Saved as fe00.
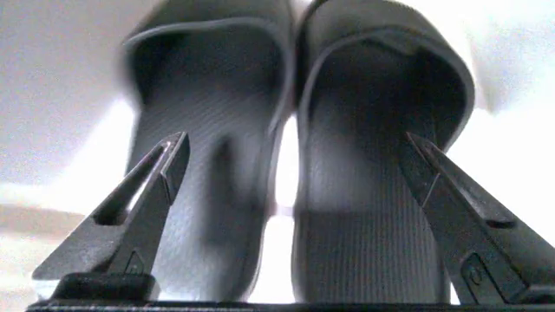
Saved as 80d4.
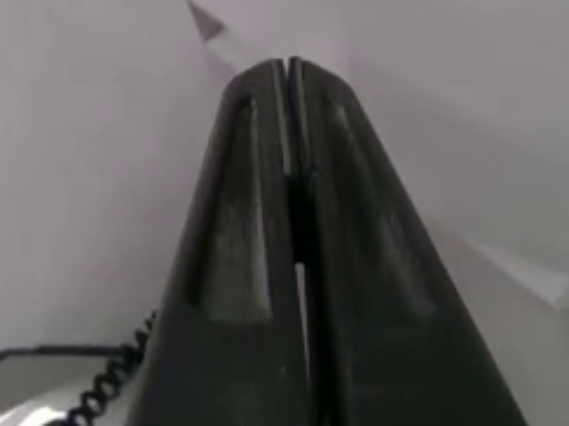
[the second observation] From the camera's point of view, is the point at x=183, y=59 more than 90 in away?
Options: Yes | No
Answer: No
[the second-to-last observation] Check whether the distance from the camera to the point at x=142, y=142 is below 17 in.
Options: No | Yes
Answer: Yes
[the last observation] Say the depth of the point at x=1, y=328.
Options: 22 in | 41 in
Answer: 41 in
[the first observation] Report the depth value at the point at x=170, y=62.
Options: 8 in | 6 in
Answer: 8 in
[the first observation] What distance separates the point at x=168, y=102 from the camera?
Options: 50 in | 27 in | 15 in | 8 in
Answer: 8 in
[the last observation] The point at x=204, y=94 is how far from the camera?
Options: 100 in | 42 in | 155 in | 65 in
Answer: 42 in
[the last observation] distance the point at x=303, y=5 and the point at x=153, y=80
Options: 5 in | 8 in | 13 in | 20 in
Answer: 20 in
